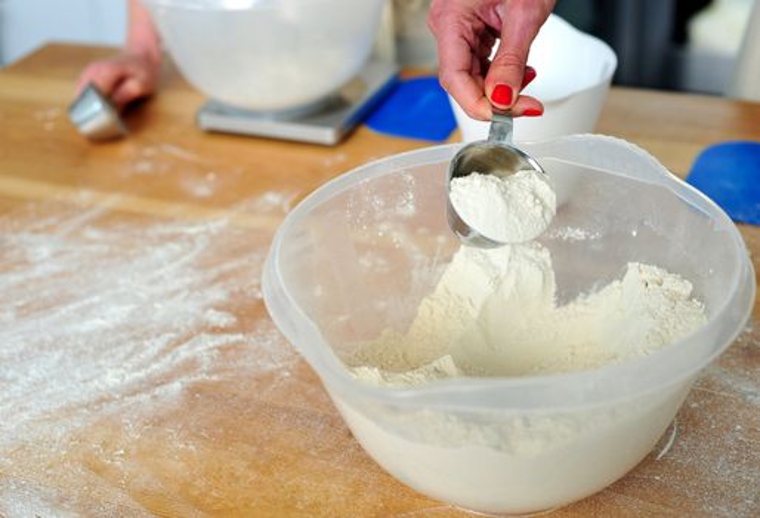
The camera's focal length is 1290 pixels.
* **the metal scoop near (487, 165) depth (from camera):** 90.9 cm
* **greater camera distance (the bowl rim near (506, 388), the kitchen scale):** The kitchen scale
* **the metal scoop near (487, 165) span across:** 6.5 cm
